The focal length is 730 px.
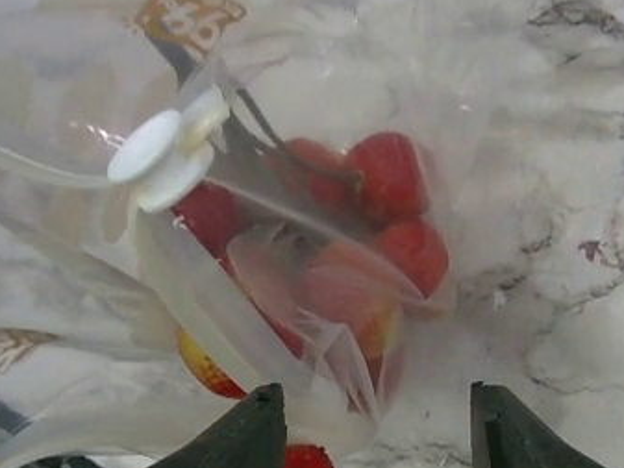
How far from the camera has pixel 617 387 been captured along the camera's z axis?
0.932ft

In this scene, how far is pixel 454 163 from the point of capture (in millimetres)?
342

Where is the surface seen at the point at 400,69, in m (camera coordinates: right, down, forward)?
(0.044, -0.081, 0.364)

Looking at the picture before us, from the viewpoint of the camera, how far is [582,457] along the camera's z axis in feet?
0.308

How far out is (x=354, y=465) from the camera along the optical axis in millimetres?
349

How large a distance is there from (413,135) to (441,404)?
129 mm

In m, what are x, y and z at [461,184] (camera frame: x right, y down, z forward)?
(0.070, -0.023, 0.338)

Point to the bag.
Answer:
(376, 415)

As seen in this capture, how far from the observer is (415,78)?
36.0cm

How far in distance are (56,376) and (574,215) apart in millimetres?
341

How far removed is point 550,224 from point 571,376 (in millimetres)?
67

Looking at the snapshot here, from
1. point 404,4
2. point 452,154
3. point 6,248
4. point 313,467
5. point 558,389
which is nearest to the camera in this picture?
point 313,467

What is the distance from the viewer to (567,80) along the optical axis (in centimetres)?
31.7

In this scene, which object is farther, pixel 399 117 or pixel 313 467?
pixel 399 117

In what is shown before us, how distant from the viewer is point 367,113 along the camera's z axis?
1.196 ft

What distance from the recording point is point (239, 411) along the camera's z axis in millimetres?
127

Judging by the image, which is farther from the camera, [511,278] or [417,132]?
[417,132]

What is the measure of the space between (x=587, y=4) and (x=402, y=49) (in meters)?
0.091
